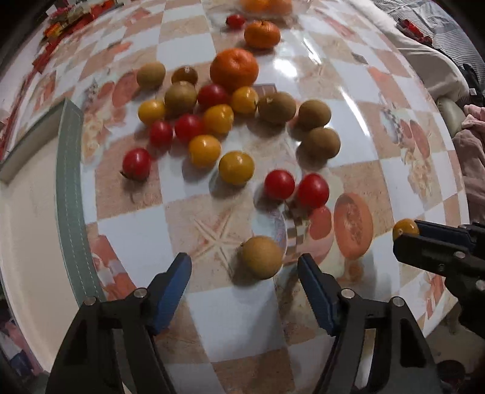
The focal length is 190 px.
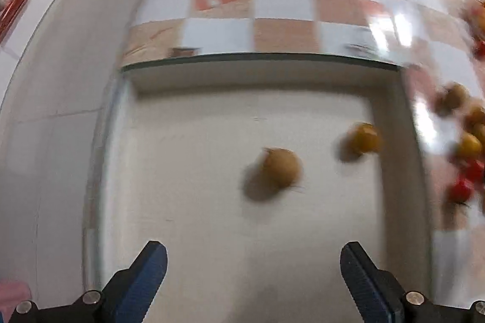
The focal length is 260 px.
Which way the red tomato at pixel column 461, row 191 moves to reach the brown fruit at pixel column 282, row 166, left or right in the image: left.
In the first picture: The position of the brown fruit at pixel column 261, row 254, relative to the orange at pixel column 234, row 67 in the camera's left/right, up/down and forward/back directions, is 0.02 m to the right, 0.13 m down and 0.01 m back.
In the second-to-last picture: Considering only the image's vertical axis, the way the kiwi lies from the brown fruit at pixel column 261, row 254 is up.
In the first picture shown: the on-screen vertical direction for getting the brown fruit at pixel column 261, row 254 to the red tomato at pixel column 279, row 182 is up
